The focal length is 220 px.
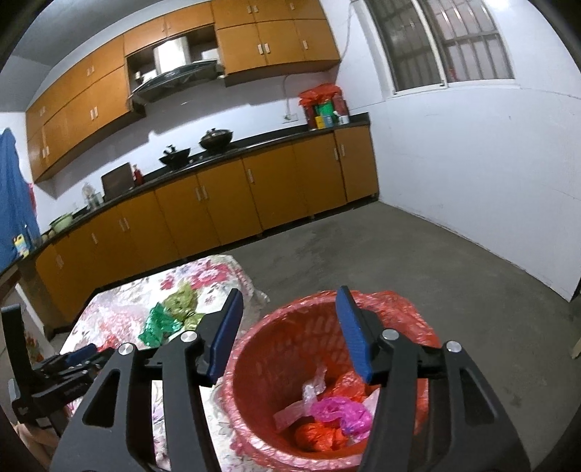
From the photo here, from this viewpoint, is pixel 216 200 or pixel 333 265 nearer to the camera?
pixel 333 265

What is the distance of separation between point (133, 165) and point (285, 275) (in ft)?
6.32

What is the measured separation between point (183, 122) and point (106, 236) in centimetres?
131.5

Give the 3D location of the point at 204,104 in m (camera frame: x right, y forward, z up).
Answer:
(-0.847, 1.837, 1.305)

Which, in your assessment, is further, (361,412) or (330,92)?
(330,92)

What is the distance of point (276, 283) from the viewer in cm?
131.6

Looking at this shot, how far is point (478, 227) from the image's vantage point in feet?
3.35

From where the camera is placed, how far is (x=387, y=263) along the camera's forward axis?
1206 mm

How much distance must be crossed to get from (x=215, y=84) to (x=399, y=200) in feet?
6.87

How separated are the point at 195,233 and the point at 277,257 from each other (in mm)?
718

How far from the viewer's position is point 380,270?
46.03 inches

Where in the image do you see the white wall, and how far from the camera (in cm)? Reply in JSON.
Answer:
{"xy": [472, 163], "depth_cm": 92.4}

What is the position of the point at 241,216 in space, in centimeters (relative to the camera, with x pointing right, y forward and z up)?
(-39.1, 178.0, 15.4)

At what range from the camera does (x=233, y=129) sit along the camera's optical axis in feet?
6.56

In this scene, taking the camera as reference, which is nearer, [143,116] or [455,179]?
[455,179]

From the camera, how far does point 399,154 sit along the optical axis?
1556mm

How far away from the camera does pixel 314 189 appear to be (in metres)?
1.86

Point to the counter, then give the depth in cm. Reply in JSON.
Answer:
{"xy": [226, 155], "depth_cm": 158.5}

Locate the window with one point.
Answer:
[450, 44]

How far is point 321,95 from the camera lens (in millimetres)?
1873
